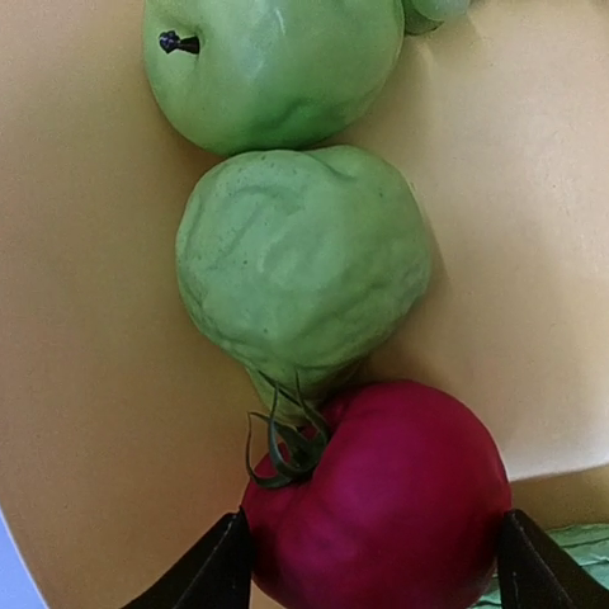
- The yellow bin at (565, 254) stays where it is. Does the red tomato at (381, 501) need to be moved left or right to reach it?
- Right.
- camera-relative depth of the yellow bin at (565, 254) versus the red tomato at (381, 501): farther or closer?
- Farther.
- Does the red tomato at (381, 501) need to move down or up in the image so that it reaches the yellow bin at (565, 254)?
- Up.
